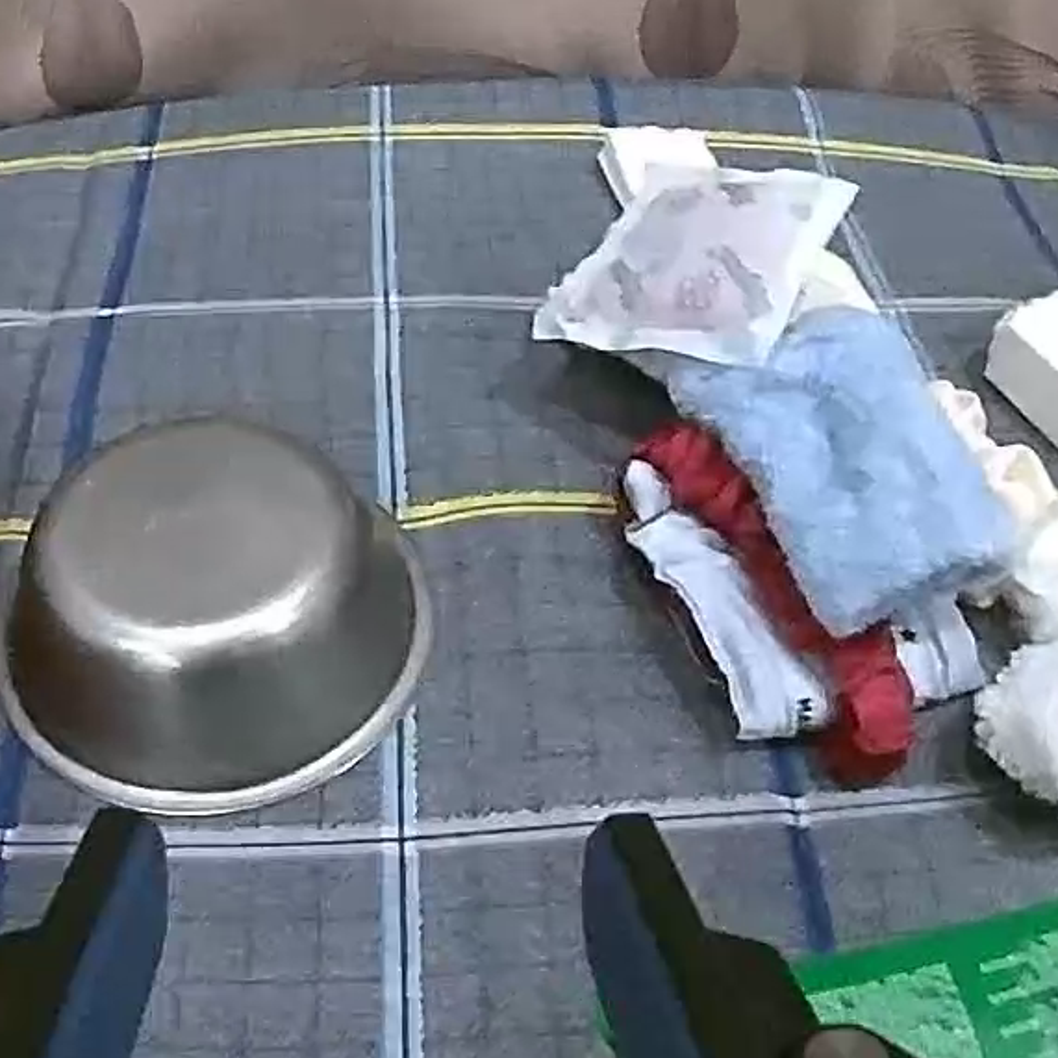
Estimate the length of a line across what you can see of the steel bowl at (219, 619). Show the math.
Real size ≈ 11.2 cm
Edges: (21, 564), (417, 683)
Size in pixels = √((417 − 21)² + (683 − 564)²) = 413 px
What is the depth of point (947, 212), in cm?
46.8
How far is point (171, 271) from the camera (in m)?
0.44
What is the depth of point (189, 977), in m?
0.26
